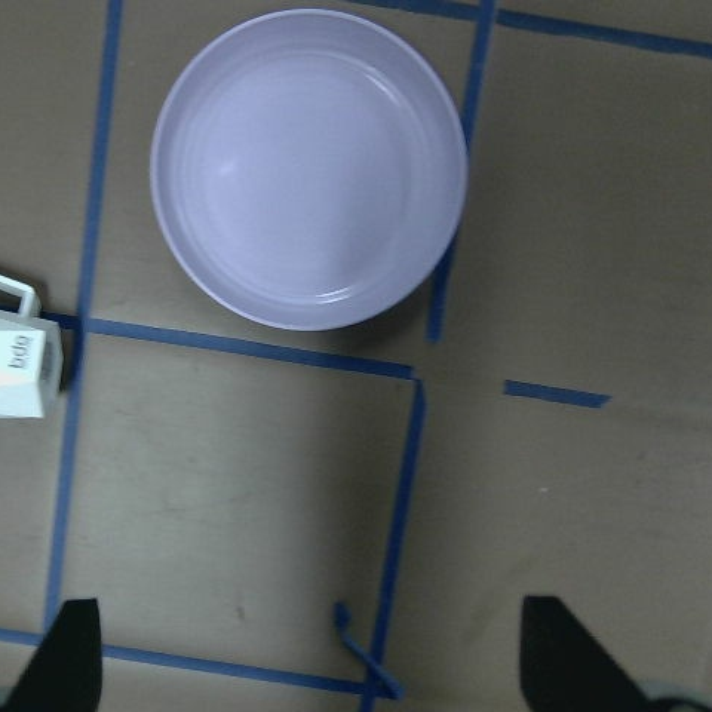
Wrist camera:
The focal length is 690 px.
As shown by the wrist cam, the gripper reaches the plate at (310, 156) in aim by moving up.
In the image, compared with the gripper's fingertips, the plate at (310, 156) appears higher.
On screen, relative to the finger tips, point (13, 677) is lower.
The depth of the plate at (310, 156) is 457mm.
